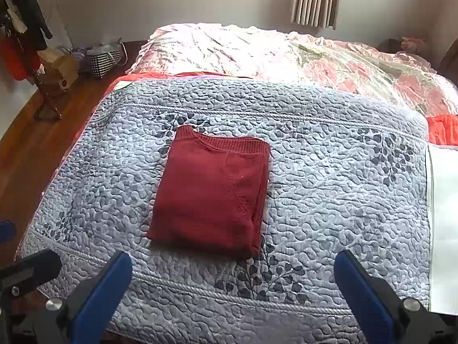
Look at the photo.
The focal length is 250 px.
Question: Please work out how wide the dark red knit garment is.
Answer: around 0.238 meters

Question: Find a blue-grey quilted cover and give the pixel.
Answer: (x=333, y=203)

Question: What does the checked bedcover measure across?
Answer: not in frame

